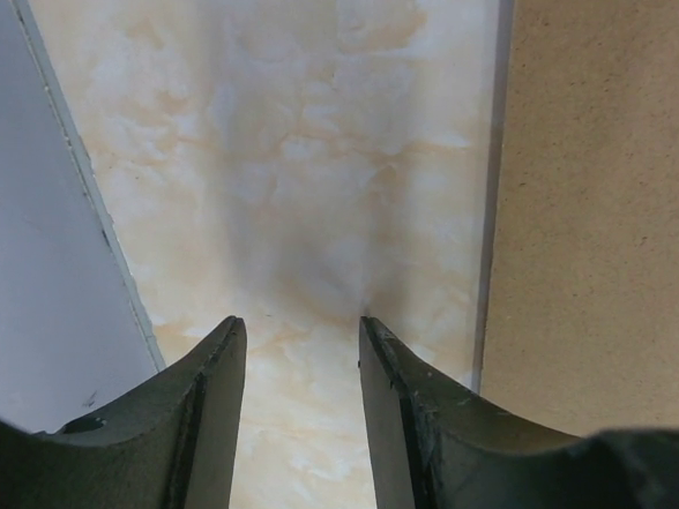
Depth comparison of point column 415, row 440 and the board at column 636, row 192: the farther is the board at column 636, row 192.
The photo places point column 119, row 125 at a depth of 14cm.
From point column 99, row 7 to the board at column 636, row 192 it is 14cm.
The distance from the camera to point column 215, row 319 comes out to 17cm.
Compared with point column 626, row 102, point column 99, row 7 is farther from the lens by 3cm.
